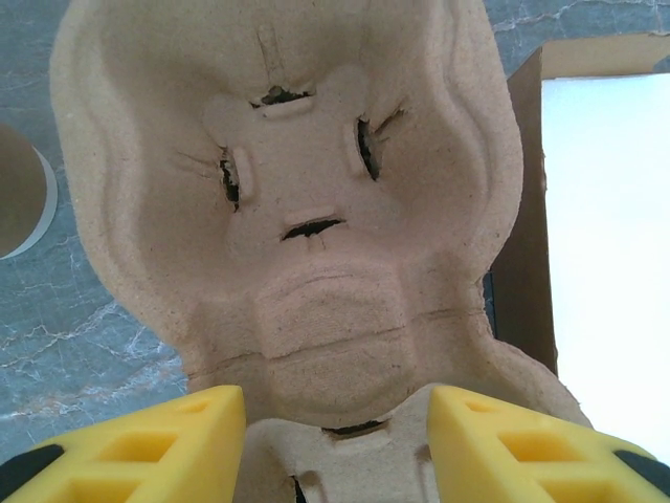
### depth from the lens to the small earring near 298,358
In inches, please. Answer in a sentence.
This image doesn't seem to have a small earring in it.

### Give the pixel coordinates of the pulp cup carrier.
314,210

